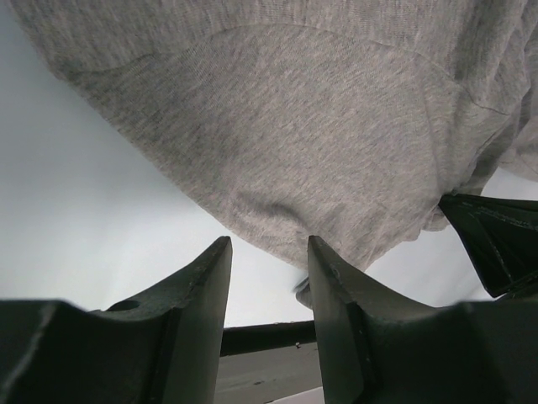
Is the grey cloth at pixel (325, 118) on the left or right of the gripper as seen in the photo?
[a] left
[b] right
b
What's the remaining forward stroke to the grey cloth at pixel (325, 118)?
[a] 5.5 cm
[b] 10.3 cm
a
